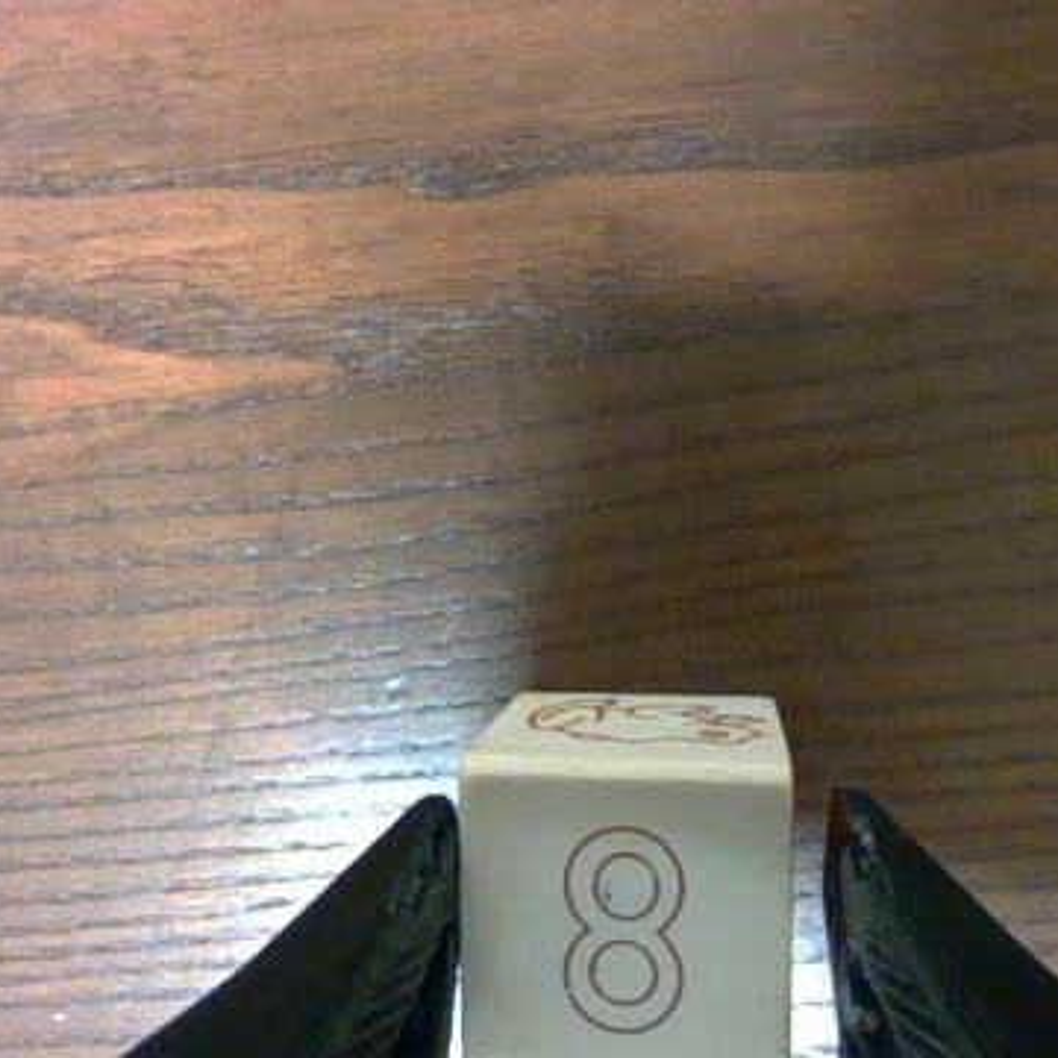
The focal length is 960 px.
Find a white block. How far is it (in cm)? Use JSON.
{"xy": [624, 789], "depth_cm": 8.3}
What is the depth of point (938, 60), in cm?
11.0
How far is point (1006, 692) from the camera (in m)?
0.112
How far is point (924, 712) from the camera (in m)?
0.112
